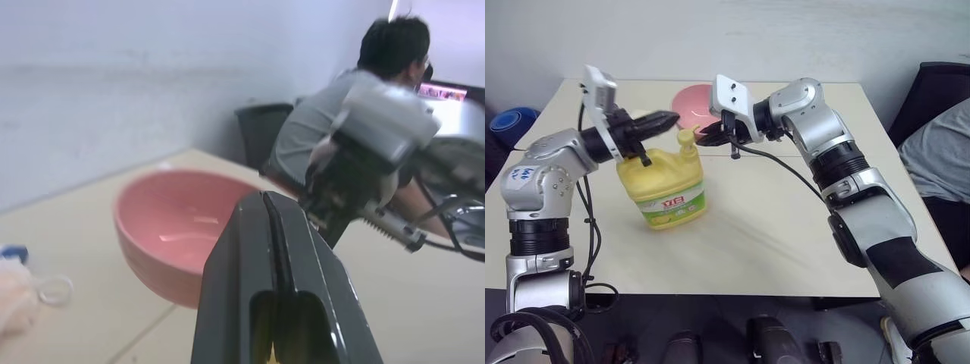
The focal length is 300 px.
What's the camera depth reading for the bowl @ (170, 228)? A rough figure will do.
23 cm
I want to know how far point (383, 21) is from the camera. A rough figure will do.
96 cm
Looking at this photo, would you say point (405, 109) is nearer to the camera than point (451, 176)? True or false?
True
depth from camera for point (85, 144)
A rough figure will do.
69 cm
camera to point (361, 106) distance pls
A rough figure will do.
16 cm
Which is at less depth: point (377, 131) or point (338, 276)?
Point (338, 276)
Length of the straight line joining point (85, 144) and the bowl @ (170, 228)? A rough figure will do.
57 cm
